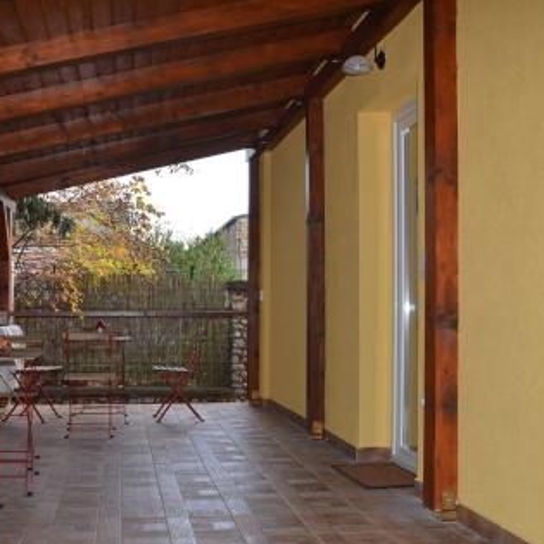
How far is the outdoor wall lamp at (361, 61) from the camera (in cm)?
509.2
